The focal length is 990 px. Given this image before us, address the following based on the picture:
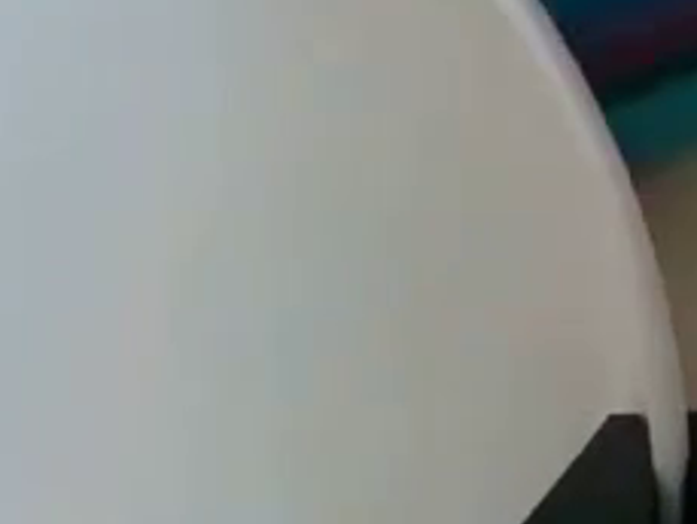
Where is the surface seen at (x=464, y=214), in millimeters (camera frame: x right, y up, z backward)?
(14, 6, -118)

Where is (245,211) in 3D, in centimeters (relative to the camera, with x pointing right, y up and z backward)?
(-1.3, 0.7, -14.0)

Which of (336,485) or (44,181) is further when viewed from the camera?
(44,181)

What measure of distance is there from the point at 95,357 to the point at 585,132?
9.0 cm

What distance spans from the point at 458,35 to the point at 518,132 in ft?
0.04

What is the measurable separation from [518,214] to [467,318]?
1.5cm

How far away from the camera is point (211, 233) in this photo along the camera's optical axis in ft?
0.47

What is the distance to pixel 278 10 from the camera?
0.13m

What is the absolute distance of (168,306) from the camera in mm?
151

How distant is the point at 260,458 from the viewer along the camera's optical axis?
0.14 m

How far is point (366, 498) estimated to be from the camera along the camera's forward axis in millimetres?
134

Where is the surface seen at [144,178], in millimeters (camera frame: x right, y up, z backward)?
(-28, 12, -150)

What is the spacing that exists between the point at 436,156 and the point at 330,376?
0.04 m

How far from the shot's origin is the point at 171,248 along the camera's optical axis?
0.489 feet

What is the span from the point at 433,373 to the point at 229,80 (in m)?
0.05

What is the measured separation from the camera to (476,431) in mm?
122

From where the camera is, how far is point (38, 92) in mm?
157

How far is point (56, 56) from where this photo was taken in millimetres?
154

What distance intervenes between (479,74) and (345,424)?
0.05 m
